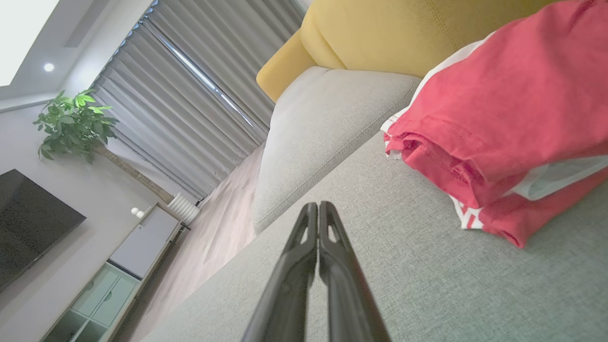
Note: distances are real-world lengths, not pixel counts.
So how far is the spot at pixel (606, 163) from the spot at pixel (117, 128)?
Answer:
4392 millimetres
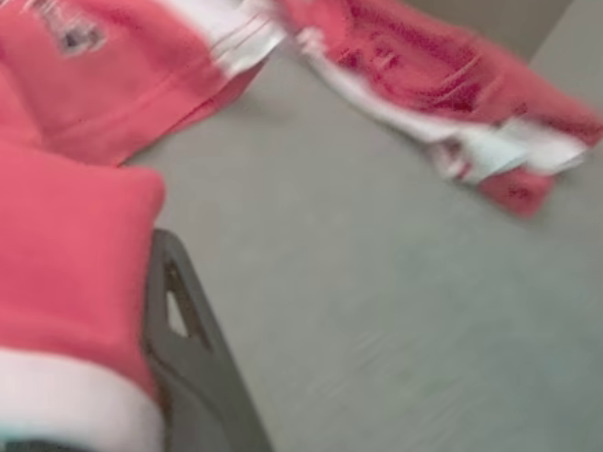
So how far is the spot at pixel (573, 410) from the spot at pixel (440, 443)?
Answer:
73 millimetres
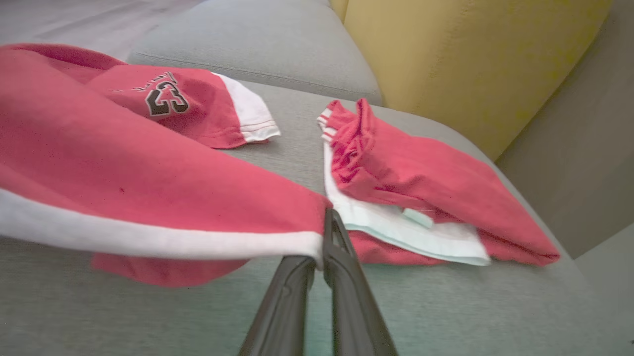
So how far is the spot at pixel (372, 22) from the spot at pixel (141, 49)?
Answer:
672 millimetres
